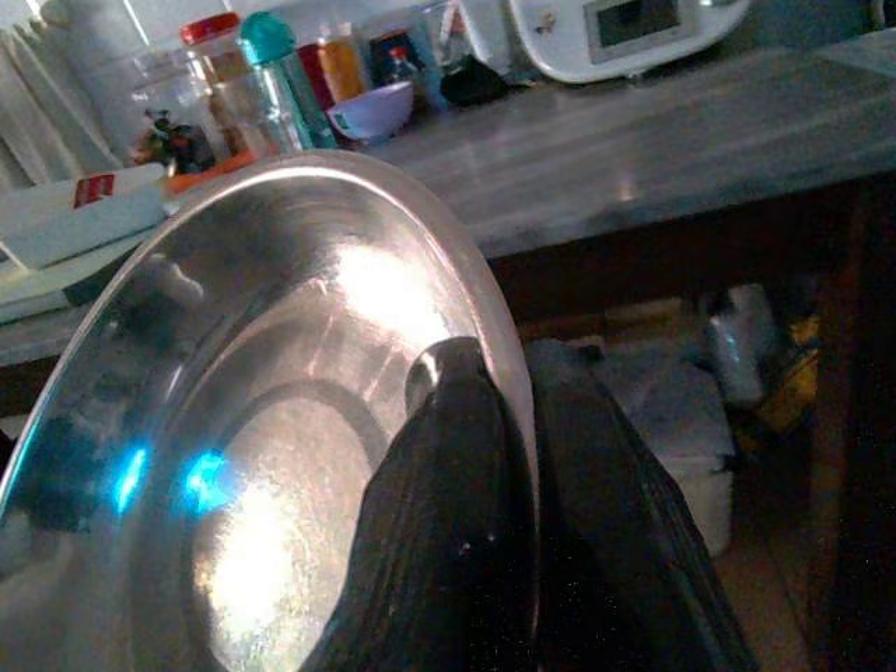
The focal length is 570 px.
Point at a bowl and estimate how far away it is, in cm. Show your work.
Position in the image: (368, 118)
Endpoints: (338, 129), (412, 100)
Span in the image = √((412 − 338)² + (129 − 100)²) = 79 px
Actual span ≈ 11.9 cm
Depth = focal length × actual span / span in the image = 570 × 11.9 / 79 = 85.9 cm
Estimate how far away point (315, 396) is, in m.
0.149
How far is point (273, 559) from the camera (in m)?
0.140
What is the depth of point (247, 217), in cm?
14.9
